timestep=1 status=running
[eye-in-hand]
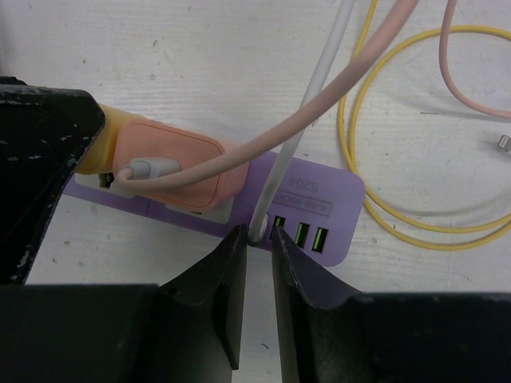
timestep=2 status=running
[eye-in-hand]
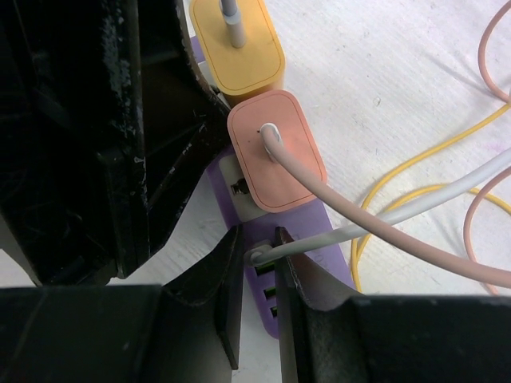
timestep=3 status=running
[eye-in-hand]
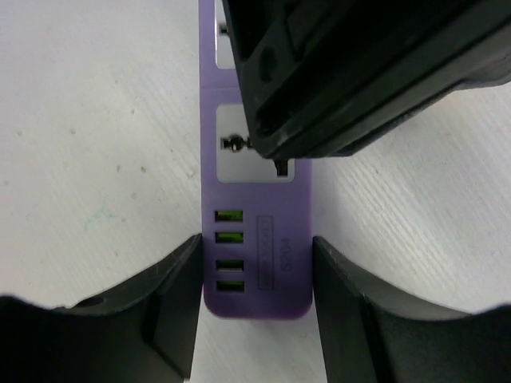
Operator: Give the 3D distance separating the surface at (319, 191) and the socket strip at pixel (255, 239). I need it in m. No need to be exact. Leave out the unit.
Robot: 0.05
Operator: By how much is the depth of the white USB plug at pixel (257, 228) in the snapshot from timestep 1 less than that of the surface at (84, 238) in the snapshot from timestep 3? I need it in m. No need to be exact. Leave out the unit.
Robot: 0.04
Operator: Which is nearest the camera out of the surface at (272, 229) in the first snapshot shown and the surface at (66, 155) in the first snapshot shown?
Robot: surface at (66, 155) in the first snapshot shown
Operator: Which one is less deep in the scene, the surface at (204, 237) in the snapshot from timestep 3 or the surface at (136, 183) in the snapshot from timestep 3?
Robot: surface at (204, 237) in the snapshot from timestep 3
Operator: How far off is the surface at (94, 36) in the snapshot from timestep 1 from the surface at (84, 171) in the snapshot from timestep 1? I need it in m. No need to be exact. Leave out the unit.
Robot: 0.11
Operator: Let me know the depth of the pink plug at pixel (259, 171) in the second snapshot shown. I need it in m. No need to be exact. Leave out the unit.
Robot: 0.11
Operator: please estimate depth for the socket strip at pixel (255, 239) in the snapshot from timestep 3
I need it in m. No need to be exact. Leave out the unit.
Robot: 0.14
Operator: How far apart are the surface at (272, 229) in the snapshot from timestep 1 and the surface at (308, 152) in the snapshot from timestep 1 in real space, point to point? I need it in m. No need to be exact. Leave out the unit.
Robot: 0.06
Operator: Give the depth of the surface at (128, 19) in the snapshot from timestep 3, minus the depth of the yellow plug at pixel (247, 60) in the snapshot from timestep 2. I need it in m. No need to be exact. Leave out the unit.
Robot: 0.06
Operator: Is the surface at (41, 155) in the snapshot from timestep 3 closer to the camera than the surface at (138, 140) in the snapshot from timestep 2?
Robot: No.
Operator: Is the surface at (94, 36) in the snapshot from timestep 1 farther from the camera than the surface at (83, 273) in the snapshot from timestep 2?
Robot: Yes.
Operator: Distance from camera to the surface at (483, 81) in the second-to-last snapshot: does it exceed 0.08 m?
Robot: Yes.
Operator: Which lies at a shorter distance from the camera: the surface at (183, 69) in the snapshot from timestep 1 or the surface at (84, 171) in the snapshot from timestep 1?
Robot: surface at (84, 171) in the snapshot from timestep 1
